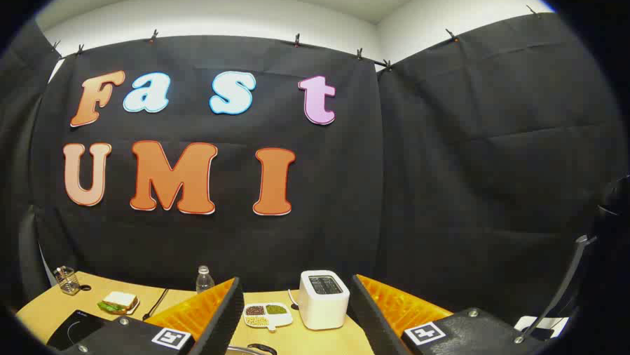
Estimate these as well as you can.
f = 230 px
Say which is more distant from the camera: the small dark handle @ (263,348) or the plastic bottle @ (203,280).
The plastic bottle.
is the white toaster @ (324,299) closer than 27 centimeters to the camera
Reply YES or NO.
NO.
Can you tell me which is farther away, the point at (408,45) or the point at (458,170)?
The point at (408,45).
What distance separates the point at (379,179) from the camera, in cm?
104.2 centimeters.
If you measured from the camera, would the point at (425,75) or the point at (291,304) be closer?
The point at (291,304).
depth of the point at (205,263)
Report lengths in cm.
73.2 centimeters.
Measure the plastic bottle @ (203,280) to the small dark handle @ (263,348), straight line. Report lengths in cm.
27.3 centimeters.
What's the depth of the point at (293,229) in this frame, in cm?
88.4 centimeters.
